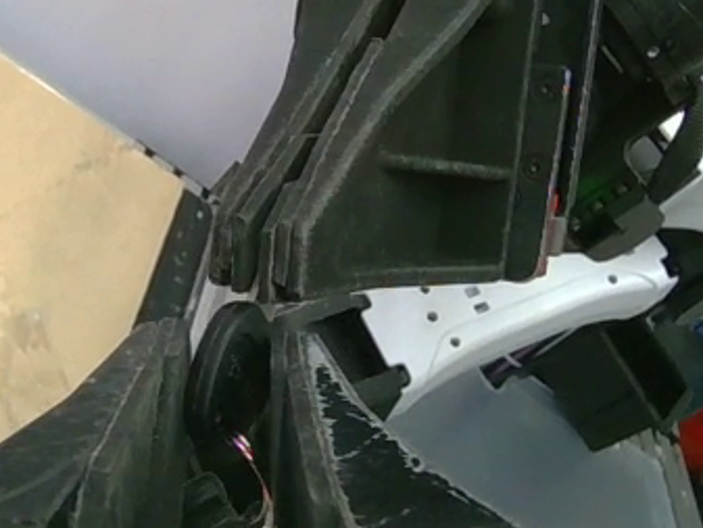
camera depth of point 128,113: 751 mm
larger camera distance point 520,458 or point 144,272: Point 520,458
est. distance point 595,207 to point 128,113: 519 mm
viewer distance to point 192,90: 733 mm
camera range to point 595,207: 327 mm
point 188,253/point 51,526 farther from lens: Point 188,253
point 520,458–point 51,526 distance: 778 mm
